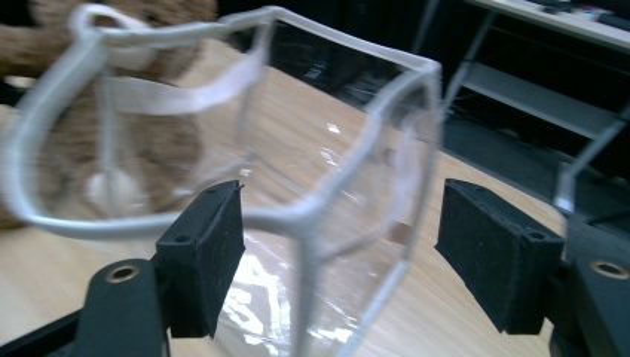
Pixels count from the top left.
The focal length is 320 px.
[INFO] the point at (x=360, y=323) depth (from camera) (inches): 11.6
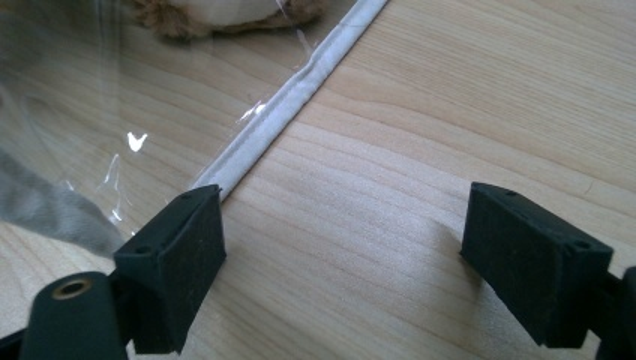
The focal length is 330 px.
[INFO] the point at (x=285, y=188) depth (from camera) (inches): 4.6
